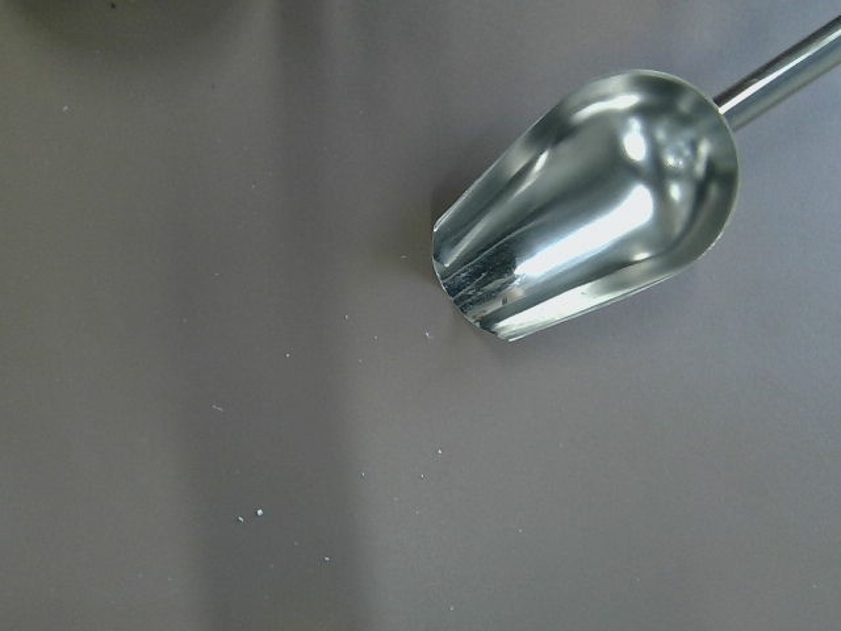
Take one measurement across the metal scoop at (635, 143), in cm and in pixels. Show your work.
Actual size ≈ 9.4 cm
Opposite edges: (599, 79), (699, 255)
Size in pixels = √((699 − 599)² + (255 − 79)²) = 202 px
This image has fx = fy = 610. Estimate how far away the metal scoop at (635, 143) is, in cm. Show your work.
Depth = focal length × actual size ÷ size in pixels = 610 × 9.4 ÷ 202 = 28.4 cm
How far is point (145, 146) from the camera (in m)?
0.316
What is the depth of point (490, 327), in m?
0.314
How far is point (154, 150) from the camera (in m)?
0.316
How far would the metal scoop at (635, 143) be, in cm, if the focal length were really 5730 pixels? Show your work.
Depth = focal length × actual size ÷ size in pixels = 5730 × 9.4 ÷ 202 = 266.6 cm
